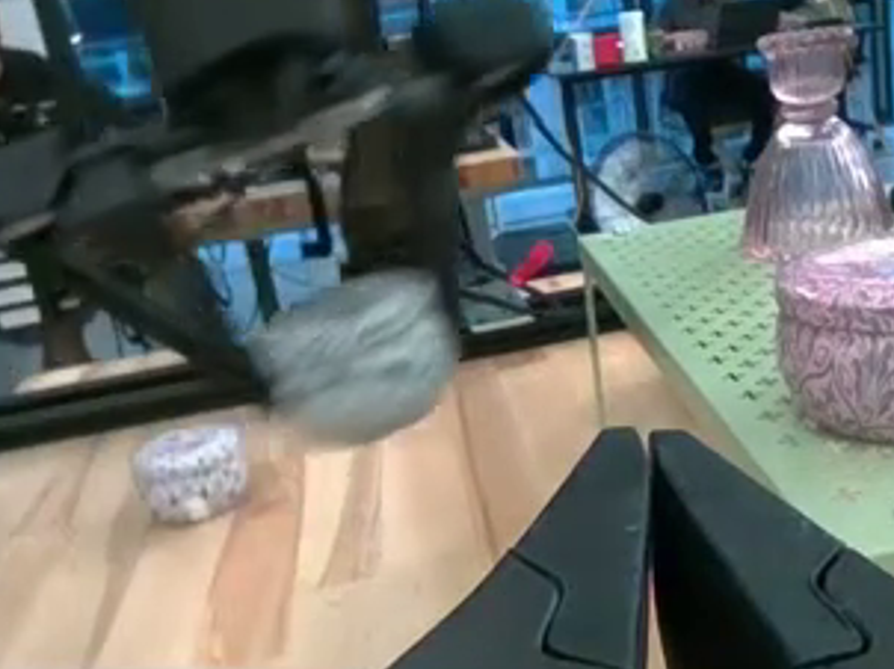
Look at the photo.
With the camera turning leftward, would whatever is at the centre of the current view leave the shot earlier or later than the lavender holder @ (193, 466)?
Earlier.

Suppose a half-photo thumbnail must exclude the lavender holder @ (193, 466). Which half, left or right, should it show?
Right.

